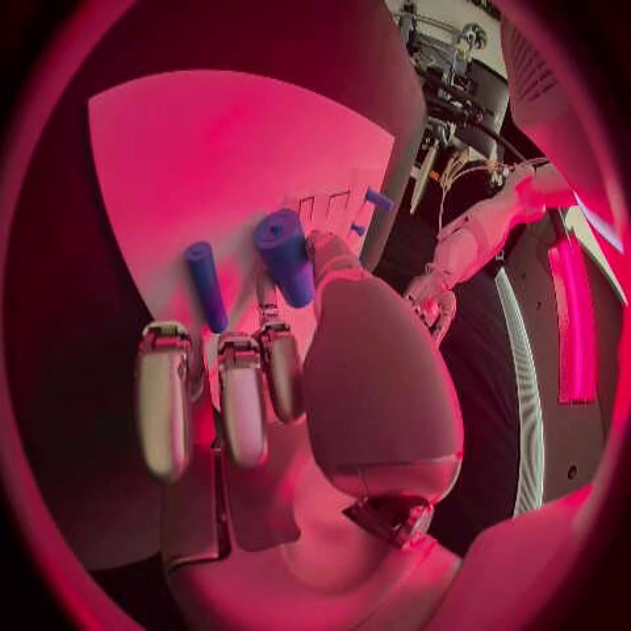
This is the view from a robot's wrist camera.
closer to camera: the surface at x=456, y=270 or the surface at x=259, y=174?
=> the surface at x=259, y=174
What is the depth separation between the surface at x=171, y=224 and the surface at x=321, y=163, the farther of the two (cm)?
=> about 7.0 centimeters
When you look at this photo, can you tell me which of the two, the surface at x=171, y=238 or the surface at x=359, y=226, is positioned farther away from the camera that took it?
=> the surface at x=359, y=226
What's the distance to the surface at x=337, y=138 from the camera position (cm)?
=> about 13.3 centimeters
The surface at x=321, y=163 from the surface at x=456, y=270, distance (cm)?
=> about 35.8 centimeters
